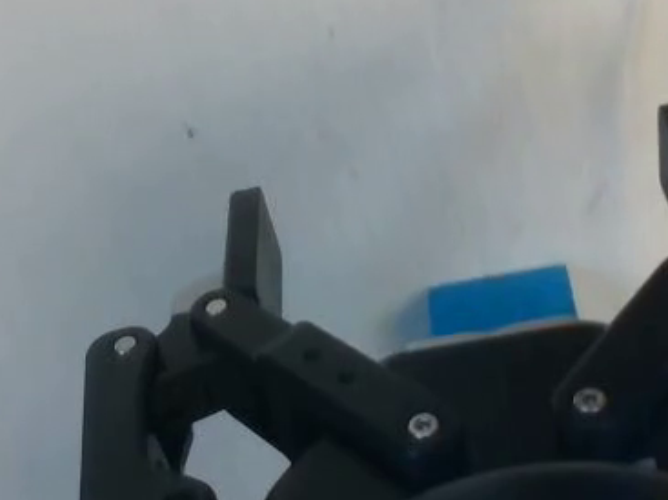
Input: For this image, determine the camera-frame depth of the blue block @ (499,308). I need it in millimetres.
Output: Roughly 384 mm from the viewpoint.
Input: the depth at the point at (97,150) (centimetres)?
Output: Its depth is about 37.0 cm.
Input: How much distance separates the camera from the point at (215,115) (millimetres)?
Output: 361 mm, roughly.
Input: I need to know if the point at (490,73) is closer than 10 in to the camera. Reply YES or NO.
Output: NO
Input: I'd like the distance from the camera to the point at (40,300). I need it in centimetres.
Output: Roughly 40.9 cm from the viewpoint.
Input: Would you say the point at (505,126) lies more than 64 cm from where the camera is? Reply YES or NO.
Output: NO
